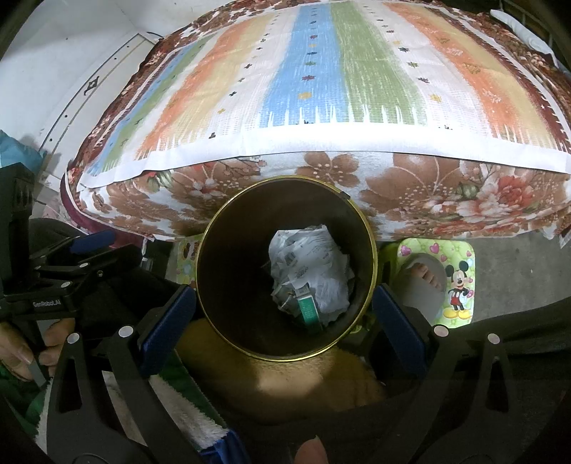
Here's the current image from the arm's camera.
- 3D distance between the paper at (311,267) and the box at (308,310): 3.1in
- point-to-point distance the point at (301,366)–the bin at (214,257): 8.2in
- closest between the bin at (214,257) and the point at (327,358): The point at (327,358)
